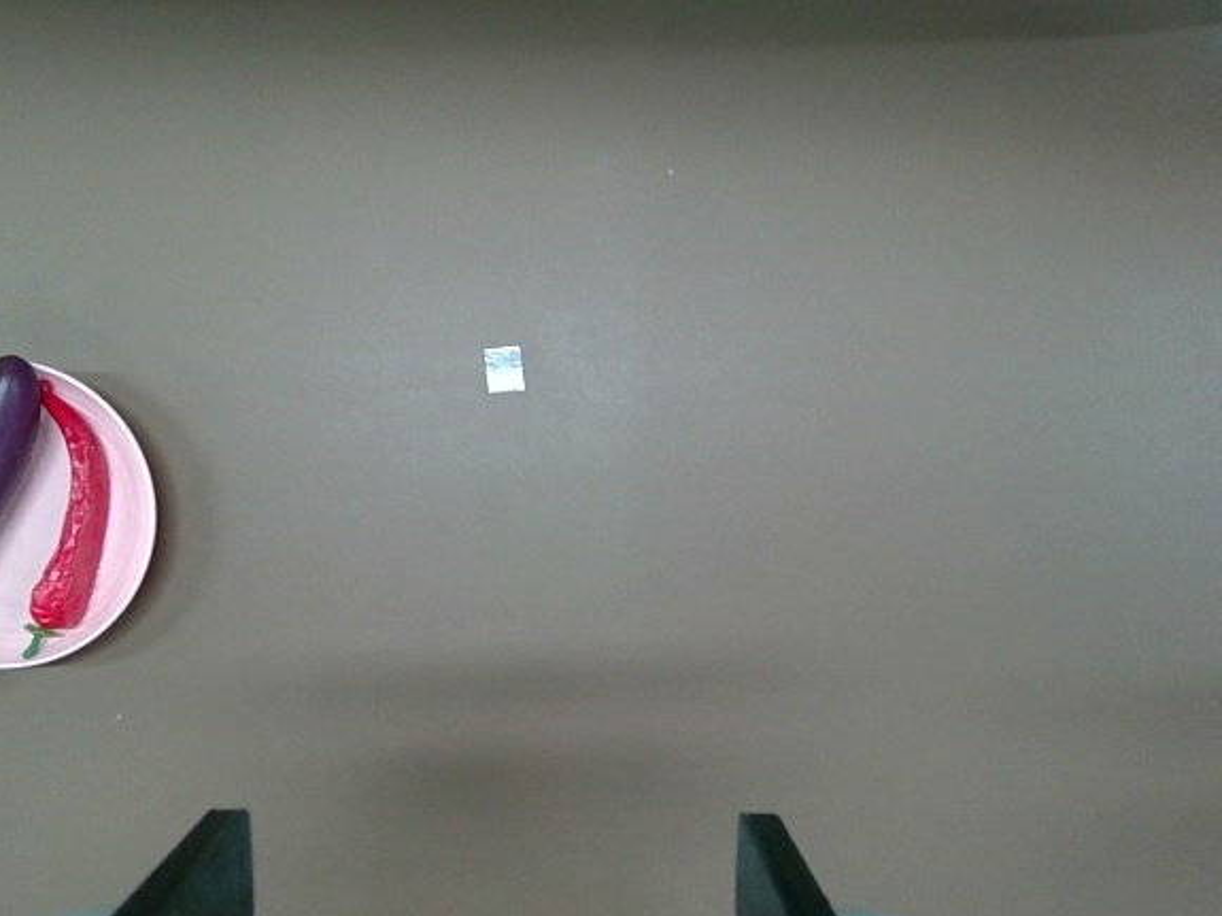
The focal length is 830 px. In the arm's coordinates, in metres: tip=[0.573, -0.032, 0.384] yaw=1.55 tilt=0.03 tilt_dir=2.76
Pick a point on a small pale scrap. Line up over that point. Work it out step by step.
Small pale scrap: pixel (502, 360)
Spot straight below the gripper: (527, 579)
Error right in the image ≈ -0.012 m
Error up in the image ≈ 0.147 m
Image right, in the arm's axes = (cos(yaw), sin(yaw)) = (cos(1.55), sin(1.55)) = (0.021, 1.000)
Image up, in the arm's axes = (-sin(yaw), cos(yaw)) = (-1.000, 0.021)
Move = error right · image right + error up · image up = -0.012 · (0.021, 1.000) + 0.147 · (-1.000, 0.021) = (-0.147, -0.009) m
New position = tip + move = (0.573, -0.032) + (-0.147, -0.009) = (0.426, -0.041) m
Length of the move = √((-0.147)² + (-0.009)²) = 0.147 m
Lined up to begin with (within 0.02 m)? 0.147 ≥ 0.02, so no
